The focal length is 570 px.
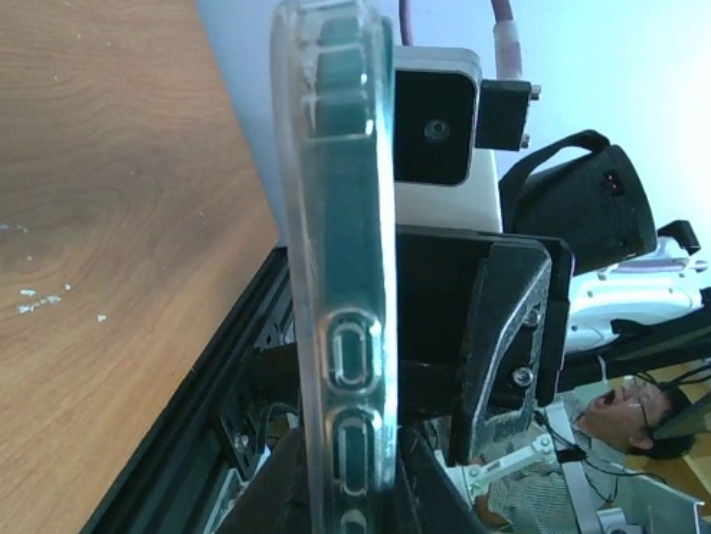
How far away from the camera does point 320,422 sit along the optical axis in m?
0.07

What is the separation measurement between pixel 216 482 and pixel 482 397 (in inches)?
13.34

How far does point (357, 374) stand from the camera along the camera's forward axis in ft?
0.20

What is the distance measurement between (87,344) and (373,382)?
11.98 inches

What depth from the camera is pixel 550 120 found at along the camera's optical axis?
2.369 ft

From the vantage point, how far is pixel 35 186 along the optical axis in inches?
12.27

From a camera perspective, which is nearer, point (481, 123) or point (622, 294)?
point (481, 123)

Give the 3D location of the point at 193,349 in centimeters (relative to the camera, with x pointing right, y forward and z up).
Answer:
(-12.9, 44.5, -6.5)

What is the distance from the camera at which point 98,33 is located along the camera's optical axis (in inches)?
16.73

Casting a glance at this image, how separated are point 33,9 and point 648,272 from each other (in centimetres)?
46.1

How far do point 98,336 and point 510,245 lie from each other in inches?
10.14

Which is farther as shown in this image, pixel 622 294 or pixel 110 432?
pixel 622 294

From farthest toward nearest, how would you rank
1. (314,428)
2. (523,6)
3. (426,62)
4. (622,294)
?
(523,6) > (622,294) > (426,62) > (314,428)

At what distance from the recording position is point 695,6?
0.65 metres

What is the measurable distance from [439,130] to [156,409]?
0.28m

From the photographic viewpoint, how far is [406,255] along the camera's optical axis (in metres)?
0.20

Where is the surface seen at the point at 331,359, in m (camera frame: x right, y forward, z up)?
(-0.003, 0.062, -0.010)

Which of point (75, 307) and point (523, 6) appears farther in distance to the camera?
point (523, 6)

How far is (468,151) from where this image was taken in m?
0.19

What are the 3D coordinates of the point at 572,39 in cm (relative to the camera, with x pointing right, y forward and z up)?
(26.2, 67.9, 27.6)

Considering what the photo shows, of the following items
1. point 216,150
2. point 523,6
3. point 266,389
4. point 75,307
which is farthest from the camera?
point 523,6

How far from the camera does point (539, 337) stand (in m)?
0.20

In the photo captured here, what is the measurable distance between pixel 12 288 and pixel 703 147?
0.77 m
